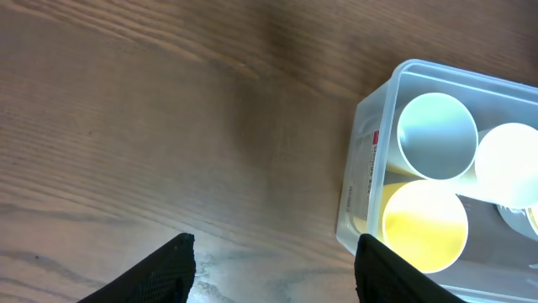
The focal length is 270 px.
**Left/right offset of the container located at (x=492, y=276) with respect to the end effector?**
My estimate is 0.265 meters to the right.

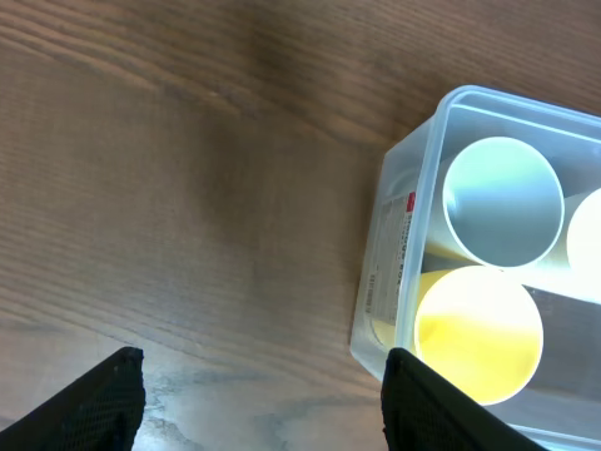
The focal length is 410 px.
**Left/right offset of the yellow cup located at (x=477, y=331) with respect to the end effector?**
My estimate is 0.136 meters to the right.

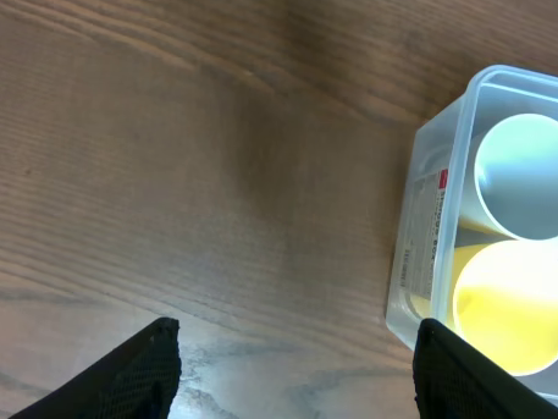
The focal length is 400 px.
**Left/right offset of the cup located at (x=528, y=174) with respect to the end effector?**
My estimate is 0.156 meters to the right.

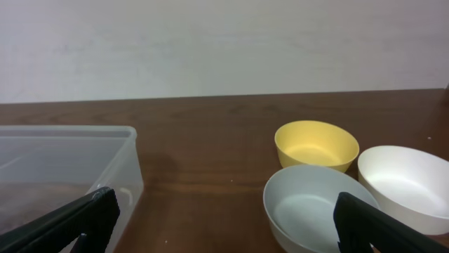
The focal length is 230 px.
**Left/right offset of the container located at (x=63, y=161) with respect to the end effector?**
My estimate is 0.232 meters to the left.

